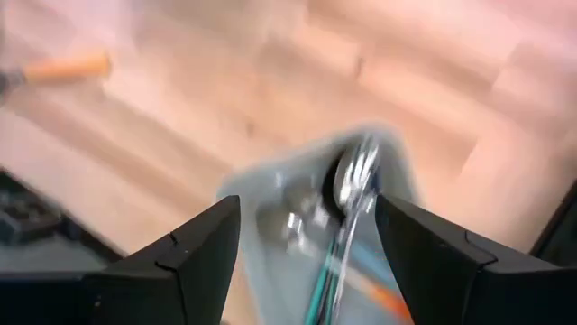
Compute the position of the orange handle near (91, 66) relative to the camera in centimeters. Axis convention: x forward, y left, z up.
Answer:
(31.8, 21.3, 10.3)
